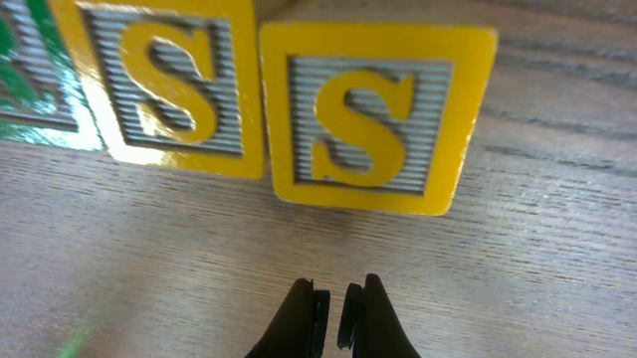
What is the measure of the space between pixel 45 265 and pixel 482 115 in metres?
0.187

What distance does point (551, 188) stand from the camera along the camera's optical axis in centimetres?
8.2

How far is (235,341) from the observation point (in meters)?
0.159

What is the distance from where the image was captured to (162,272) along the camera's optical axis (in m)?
0.134

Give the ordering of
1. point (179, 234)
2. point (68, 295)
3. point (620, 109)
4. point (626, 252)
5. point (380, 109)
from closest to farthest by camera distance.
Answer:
point (380, 109) < point (620, 109) < point (626, 252) < point (179, 234) < point (68, 295)

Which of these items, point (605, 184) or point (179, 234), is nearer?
point (605, 184)

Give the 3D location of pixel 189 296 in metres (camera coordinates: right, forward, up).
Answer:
(-0.056, 0.142, -0.053)

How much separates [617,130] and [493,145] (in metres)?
0.025

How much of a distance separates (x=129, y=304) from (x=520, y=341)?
0.171 meters

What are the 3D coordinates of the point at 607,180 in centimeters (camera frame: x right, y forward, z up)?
(7.2, 7.9, -0.1)

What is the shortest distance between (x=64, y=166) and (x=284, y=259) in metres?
0.081

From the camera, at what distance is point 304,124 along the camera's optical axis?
5.0 cm

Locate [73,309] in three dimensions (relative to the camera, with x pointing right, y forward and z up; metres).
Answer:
(-0.128, 0.169, -0.070)

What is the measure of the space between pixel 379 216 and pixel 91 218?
0.107 metres

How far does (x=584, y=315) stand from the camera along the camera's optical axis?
0.352 ft

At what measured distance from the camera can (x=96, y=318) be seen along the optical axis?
17.1 centimetres

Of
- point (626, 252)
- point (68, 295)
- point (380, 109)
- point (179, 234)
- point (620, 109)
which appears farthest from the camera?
point (68, 295)

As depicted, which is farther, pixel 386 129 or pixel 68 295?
pixel 68 295

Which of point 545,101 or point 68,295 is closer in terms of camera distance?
point 545,101

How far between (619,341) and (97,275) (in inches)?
8.18

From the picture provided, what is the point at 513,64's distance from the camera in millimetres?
67

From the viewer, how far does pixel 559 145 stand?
0.248ft

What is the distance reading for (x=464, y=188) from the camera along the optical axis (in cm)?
8.7
